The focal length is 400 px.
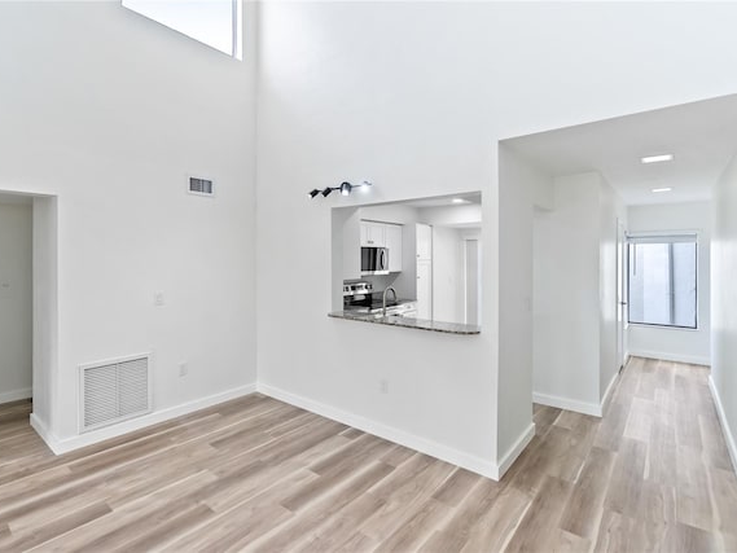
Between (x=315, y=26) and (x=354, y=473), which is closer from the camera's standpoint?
(x=354, y=473)

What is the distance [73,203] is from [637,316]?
25.5 ft

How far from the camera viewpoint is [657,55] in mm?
2240

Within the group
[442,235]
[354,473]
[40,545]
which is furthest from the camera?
[442,235]

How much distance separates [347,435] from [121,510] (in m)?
1.76

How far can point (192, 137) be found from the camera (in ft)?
13.8

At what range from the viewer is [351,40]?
3.76 metres

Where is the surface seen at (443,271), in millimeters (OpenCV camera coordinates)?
(1318, -89, 7008)

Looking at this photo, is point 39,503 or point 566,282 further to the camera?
point 566,282

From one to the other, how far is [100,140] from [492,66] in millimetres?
3331

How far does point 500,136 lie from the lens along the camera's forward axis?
286 centimetres

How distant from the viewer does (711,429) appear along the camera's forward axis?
370 cm

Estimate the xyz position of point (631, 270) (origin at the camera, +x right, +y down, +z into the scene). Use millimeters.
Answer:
(4458, -108, 6735)

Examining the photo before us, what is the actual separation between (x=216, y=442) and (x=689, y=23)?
14.4 feet

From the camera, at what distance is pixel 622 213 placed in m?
5.72

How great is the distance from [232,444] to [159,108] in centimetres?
325

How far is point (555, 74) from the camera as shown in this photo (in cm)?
261

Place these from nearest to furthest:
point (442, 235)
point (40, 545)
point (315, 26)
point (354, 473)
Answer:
1. point (40, 545)
2. point (354, 473)
3. point (315, 26)
4. point (442, 235)

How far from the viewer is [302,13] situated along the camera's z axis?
14.0ft

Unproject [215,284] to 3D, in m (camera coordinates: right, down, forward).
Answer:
(-1.69, 0.09, 4.46)

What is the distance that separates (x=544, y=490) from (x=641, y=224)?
208 inches

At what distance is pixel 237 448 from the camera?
3.43 metres

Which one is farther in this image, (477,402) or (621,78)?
(477,402)
